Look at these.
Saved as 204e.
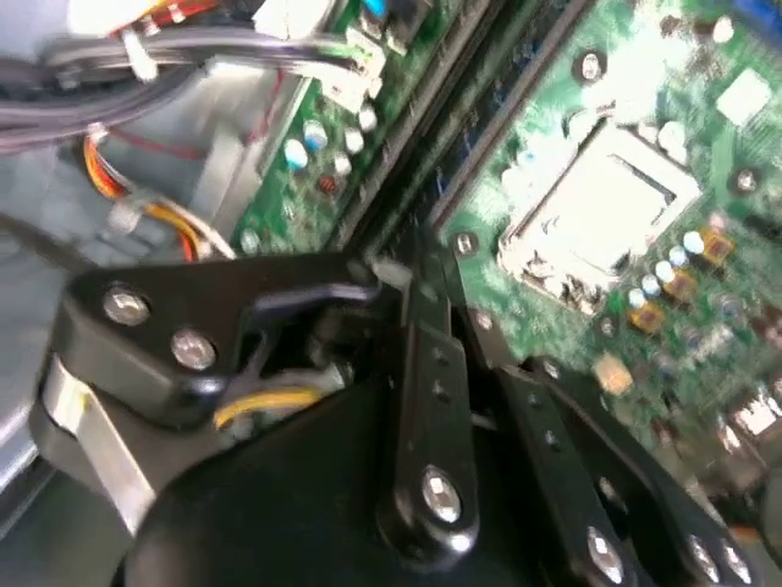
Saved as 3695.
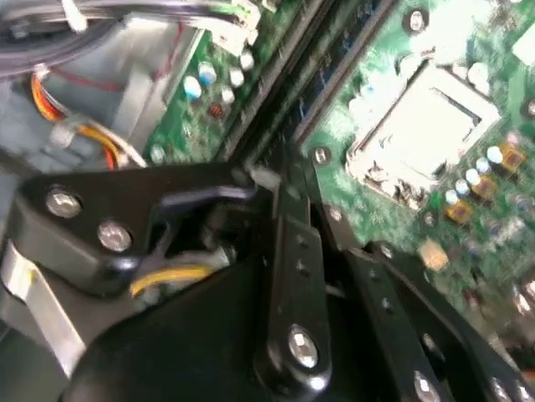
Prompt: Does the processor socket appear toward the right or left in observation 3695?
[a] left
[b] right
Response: b

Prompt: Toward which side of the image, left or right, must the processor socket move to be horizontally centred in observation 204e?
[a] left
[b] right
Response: a

